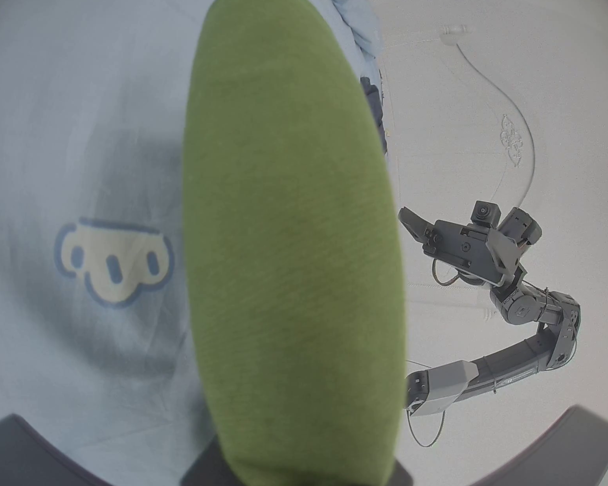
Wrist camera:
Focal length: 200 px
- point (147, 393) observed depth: 0.07 meters
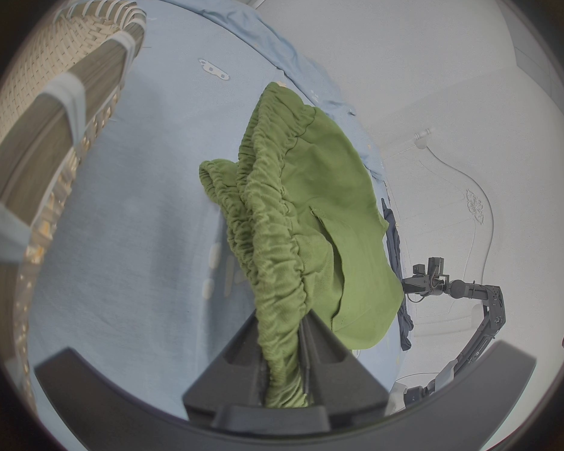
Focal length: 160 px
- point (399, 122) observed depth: 1.09 meters
